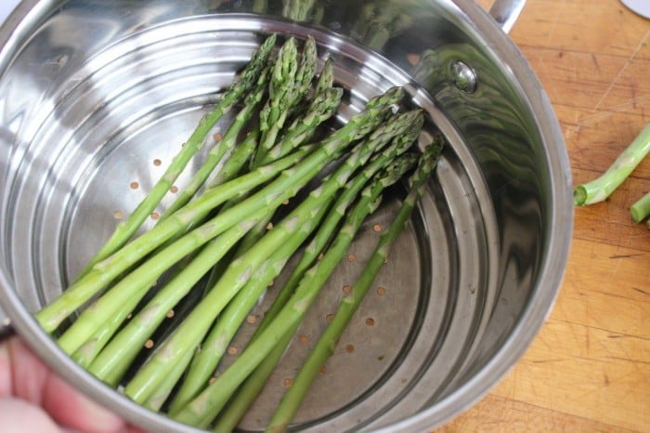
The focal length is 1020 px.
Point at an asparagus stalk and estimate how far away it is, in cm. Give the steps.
Location: (258, 258)
Endpoints: (127, 392), (414, 111)
Size in the image = √((414 - 127)² + (392 - 111)²) = 402 px
Real size ≈ 15.9 cm
Distance from the camera = focal length · real size / size in the image = 1020 · 15.9 / 402 = 40.3 cm
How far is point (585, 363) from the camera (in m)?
0.421
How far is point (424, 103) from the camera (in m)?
0.481
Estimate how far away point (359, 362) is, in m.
0.426
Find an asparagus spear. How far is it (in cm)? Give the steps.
Location: (225, 218)
Endpoints: (38, 319), (403, 93)
Size in the image = √((403 - 38)² + (319 - 93)²) = 429 px
Real size ≈ 17.2 cm
Distance from the camera = focal length · real size / size in the image = 1020 · 17.2 / 429 = 40.9 cm
